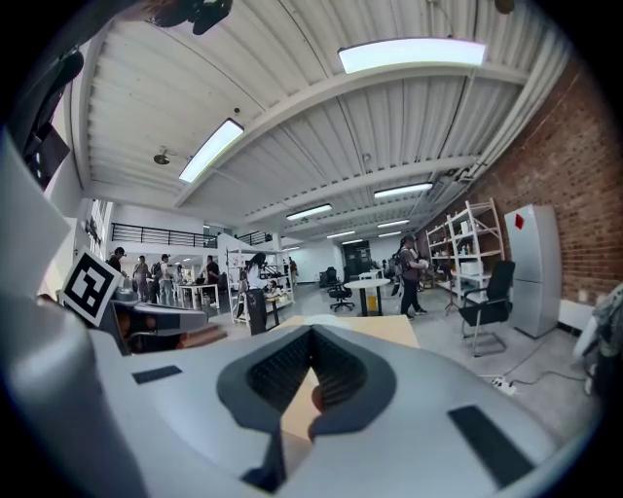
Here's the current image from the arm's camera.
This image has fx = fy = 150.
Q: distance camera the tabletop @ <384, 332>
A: 80.9 centimetres
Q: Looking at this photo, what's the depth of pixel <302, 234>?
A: 538.4 centimetres
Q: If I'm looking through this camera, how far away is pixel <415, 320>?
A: 227.5 centimetres
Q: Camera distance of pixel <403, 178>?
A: 278.5 centimetres
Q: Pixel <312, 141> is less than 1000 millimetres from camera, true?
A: no
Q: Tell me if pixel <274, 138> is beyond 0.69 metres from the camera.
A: yes
